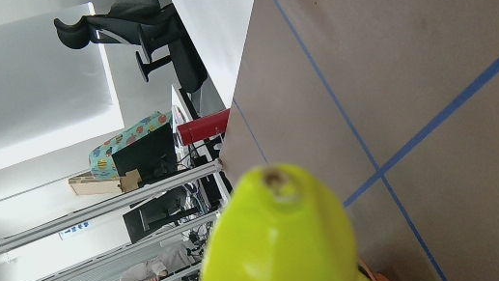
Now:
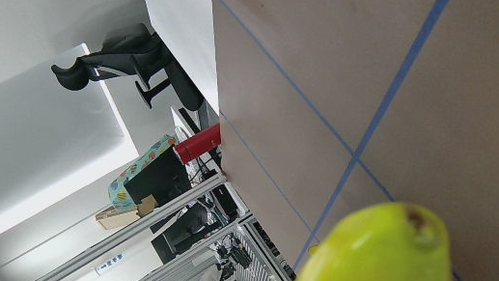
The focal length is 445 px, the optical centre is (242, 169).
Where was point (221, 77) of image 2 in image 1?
[245, 66]
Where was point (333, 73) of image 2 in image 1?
[379, 86]
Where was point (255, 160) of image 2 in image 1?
[260, 155]
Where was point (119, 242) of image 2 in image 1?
[103, 212]
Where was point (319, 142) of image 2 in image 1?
[342, 151]
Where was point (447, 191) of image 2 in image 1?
[475, 224]
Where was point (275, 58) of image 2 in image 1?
[315, 58]
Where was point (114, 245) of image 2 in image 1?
[97, 214]
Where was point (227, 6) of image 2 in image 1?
out of view
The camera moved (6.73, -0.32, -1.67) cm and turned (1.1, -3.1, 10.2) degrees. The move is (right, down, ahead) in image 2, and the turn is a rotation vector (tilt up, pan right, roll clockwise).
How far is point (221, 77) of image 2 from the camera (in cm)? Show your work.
Same point in image 1: (245, 66)
Lens distortion: small
With the camera's turn undone = (245, 66) rotated by (-1.1, 3.1, -10.2) degrees = (251, 74)
Parallax in x = 251 - 221 = 30 px
Pixels from centre = 251 - 242 = 9 px
Depth = (focal length * move right - pixels from centre * move ahead) / parallax = (445 * 6.73 - 9 * (-1.67)) / 30 = (2994.85 - (-15.03)) / 30 = 3009.88 / 30 = 100.3 cm
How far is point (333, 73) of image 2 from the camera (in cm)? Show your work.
Same point in image 1: (379, 86)
Lens distortion: small
With the camera's turn undone = (379, 86) rotated by (-1.1, 3.1, -10.2) degrees = (389, 68)
Parallax in x = 389 - 333 = 56 px
Pixels from centre = 389 - 242 = 147 px
Depth = (focal length * move right - pixels from centre * move ahead) / parallax = (445 * 6.73 - 147 * (-1.67)) / 56 = (2994.85 - (-245.49)) / 56 = 3240.34 / 56 = 57.9 cm
